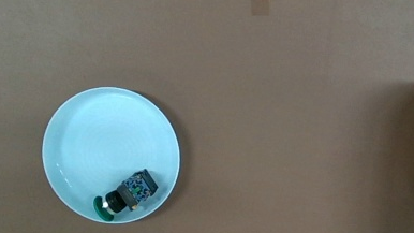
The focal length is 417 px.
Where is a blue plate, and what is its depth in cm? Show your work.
Location: (99, 135)
Endpoints: (42, 155), (180, 155)
Span in the image = 180 − 42 = 138 px
Real span ≈ 18.8 cm
Depth = focal length × real span ÷ span in the image = 417 × 18.8 ÷ 138 = 56.8 cm
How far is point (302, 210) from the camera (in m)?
0.571
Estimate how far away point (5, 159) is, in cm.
57.4
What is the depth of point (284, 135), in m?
0.558
